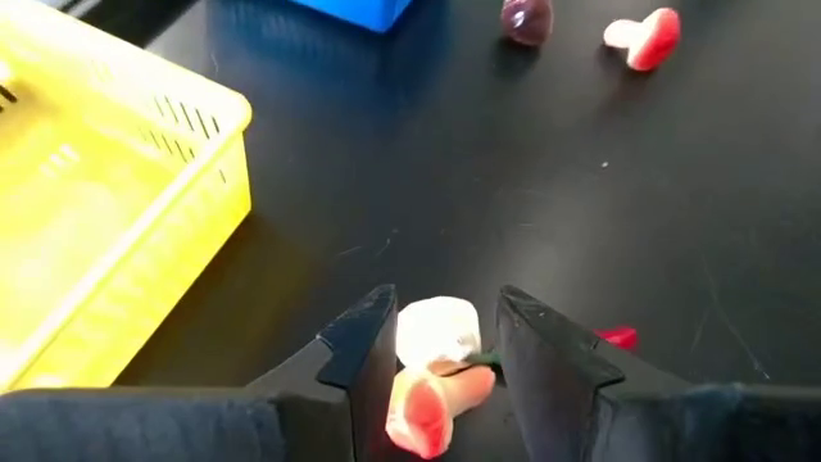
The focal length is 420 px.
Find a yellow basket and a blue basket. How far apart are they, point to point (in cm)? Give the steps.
Yellow basket: pixel (126, 194), depth ≈ 17.3 cm
Blue basket: pixel (377, 19), depth ≈ 21.5 cm
Gap across the image ≈ 13.9 cm
Depth gap = 21.5 - 17.3 = 4.2 cm
Distance = √(gap across the image² + depth gap²) = √(13.9² + 4.2²) = 14.5 cm
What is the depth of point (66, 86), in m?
0.17
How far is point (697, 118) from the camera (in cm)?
20.3
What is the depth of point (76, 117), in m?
0.19
